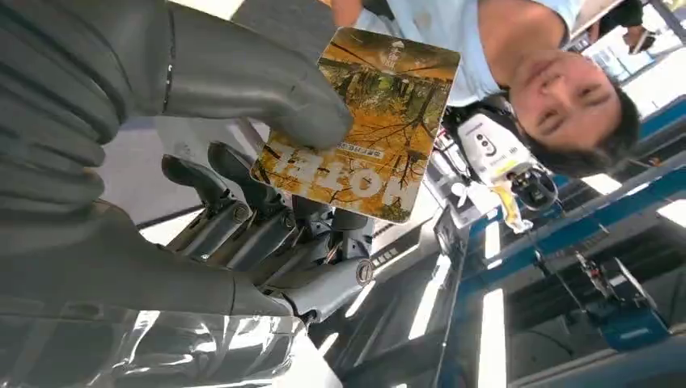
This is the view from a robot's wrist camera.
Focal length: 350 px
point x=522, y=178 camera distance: 1.83 m
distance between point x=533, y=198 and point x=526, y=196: 0.04 m
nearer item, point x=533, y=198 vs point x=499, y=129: point x=499, y=129
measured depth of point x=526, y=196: 1.90 m
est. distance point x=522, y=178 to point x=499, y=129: 0.38 m
